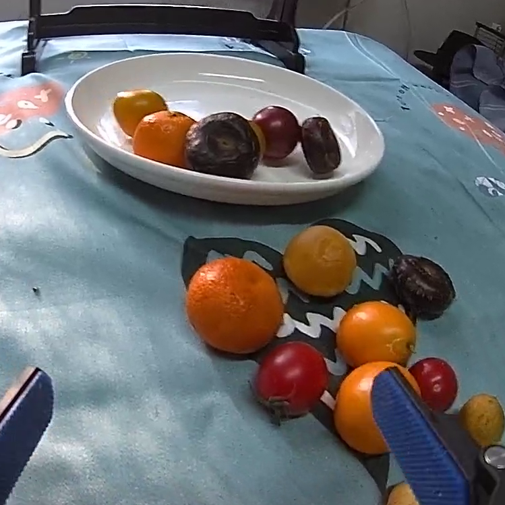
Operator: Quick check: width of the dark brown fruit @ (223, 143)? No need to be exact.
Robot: 4 cm
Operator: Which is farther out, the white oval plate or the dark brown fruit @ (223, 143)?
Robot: The white oval plate
